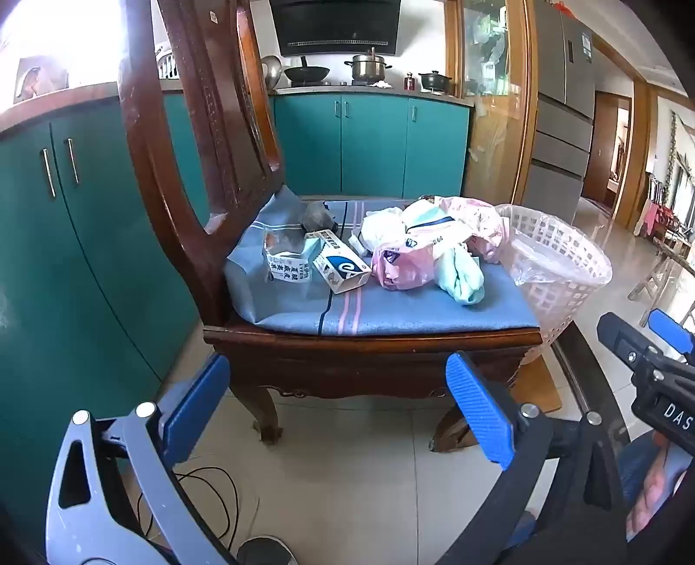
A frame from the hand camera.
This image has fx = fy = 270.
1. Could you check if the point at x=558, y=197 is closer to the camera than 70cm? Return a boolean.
false
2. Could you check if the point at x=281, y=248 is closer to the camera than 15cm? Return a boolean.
false
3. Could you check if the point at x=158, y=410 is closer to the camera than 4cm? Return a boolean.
false
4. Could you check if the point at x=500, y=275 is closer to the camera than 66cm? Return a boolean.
true
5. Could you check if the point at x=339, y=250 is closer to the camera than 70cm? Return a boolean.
true
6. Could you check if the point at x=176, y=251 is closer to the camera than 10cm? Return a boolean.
false
